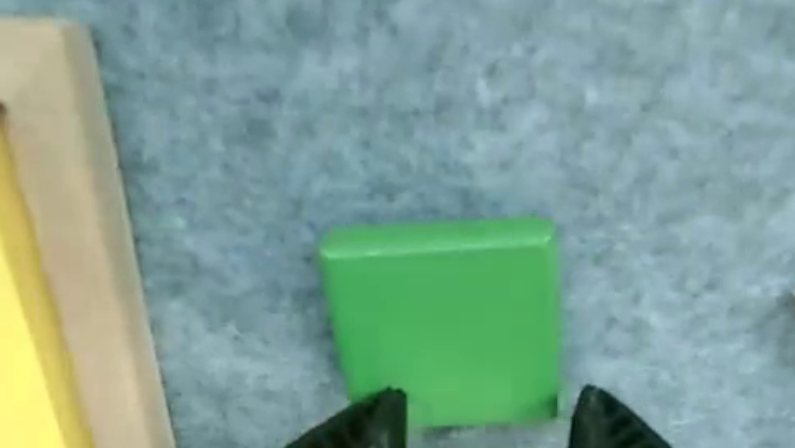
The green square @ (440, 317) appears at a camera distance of 0.114 meters.
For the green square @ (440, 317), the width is 0.035 meters.
